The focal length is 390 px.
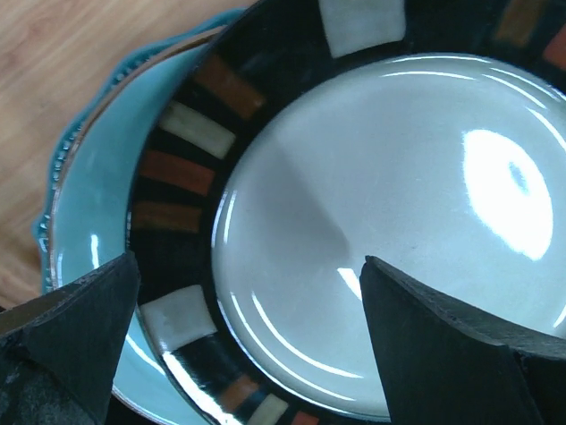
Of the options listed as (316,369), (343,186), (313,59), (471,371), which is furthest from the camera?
(316,369)

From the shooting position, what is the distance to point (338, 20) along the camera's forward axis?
5.07 inches

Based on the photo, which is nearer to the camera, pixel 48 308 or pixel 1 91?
pixel 48 308

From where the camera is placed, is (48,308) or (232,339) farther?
(232,339)

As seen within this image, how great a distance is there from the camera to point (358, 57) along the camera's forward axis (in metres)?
0.139

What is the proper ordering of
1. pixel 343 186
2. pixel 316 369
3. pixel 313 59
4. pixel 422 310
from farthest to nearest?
1. pixel 316 369
2. pixel 343 186
3. pixel 313 59
4. pixel 422 310

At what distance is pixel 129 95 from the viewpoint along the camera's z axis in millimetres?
133

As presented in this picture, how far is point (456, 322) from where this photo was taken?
8.7cm

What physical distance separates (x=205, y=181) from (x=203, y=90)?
35mm

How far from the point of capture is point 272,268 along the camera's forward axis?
0.168 metres

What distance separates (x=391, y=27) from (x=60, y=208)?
0.135m

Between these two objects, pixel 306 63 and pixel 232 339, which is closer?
pixel 306 63

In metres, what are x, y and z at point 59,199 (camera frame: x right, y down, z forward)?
(-0.084, -0.005, 0.138)

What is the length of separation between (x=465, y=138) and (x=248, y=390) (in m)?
0.144

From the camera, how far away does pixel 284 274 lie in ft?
0.555

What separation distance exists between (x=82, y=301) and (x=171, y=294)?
0.066 m

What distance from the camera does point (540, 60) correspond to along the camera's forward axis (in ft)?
0.451

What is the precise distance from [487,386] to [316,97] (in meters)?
0.107

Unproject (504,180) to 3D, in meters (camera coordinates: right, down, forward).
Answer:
(0.088, -0.013, 0.161)

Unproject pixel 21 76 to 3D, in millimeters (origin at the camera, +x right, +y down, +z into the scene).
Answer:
(-120, -62, 167)

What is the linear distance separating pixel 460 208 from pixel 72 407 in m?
0.154

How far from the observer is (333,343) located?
18.1 cm

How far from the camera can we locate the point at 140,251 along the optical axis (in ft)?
0.492
